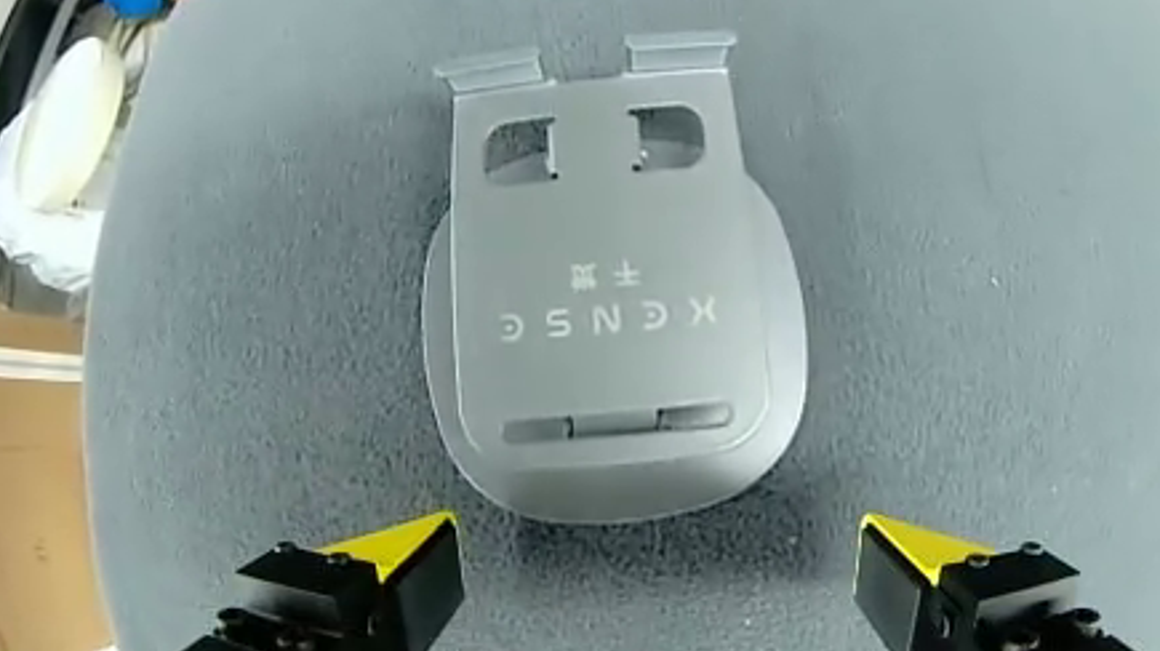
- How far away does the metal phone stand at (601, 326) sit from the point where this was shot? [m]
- 0.103 m
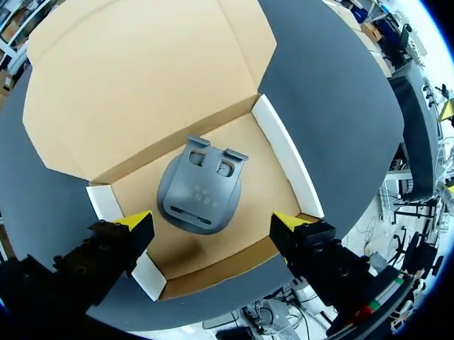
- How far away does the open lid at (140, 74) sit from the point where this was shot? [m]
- 0.110 m
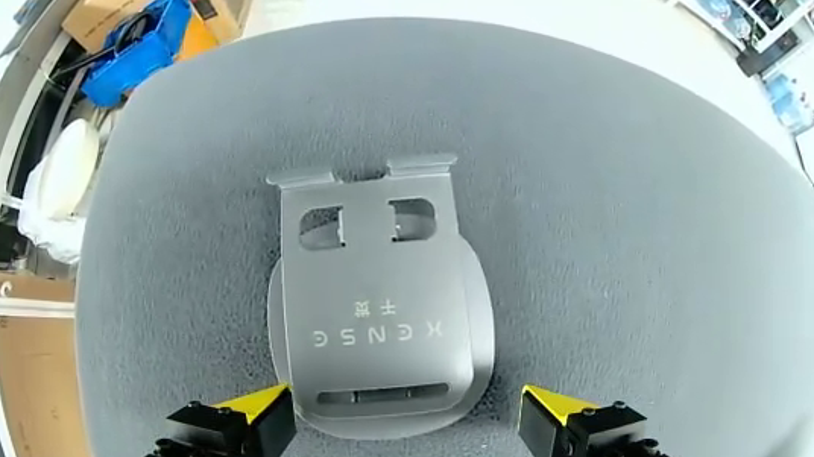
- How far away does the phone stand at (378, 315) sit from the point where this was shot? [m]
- 0.098 m
